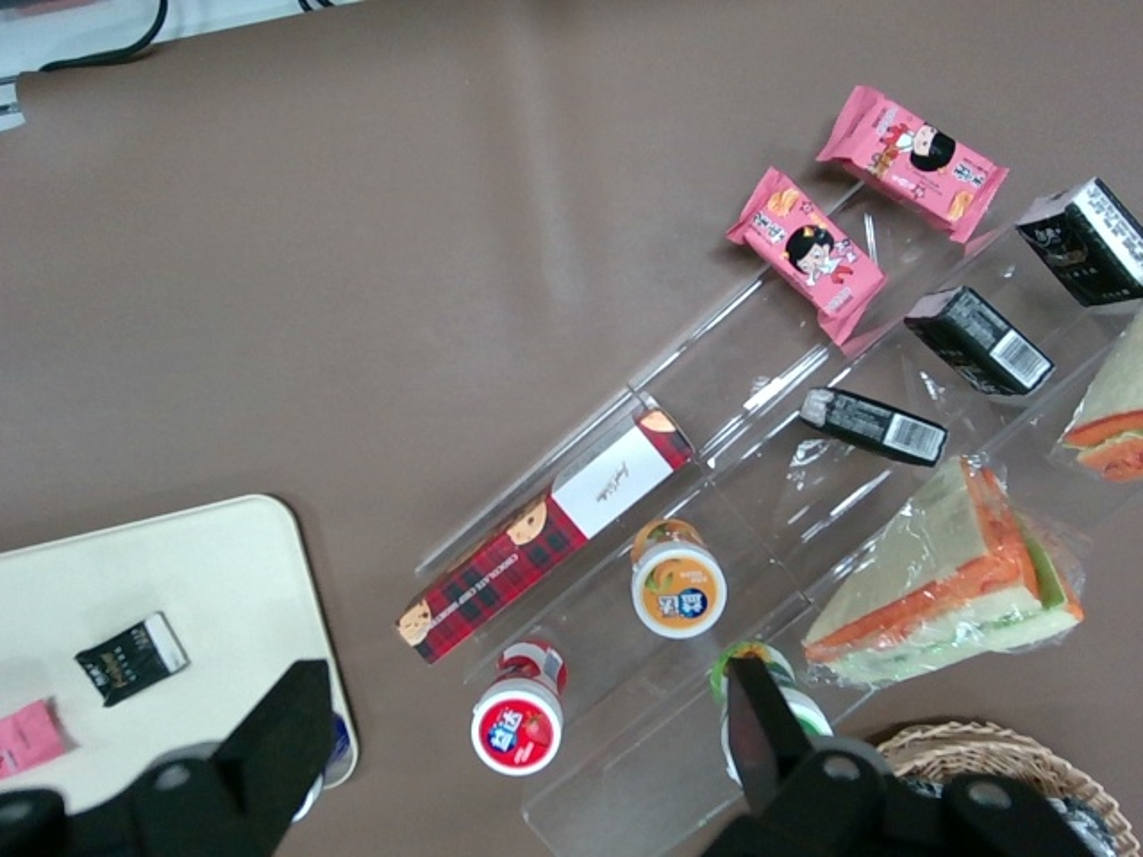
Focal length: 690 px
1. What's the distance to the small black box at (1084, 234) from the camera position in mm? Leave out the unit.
399
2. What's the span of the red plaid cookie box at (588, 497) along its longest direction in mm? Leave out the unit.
234
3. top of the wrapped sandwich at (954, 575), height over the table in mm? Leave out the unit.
253
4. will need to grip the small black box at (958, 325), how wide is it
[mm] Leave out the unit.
40
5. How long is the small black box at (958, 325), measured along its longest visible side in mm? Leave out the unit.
83
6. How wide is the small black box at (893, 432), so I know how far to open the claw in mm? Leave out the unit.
29
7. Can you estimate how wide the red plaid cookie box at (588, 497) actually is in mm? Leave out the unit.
44
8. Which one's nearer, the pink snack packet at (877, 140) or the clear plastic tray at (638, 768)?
pink snack packet
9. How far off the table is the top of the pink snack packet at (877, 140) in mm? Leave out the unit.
66
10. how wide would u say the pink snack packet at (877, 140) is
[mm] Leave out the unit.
52
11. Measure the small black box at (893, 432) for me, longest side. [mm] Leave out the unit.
84
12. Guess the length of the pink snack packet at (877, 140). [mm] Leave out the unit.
120
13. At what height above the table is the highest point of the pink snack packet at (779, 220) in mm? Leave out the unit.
65
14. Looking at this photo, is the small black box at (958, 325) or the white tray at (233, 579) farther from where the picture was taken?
white tray
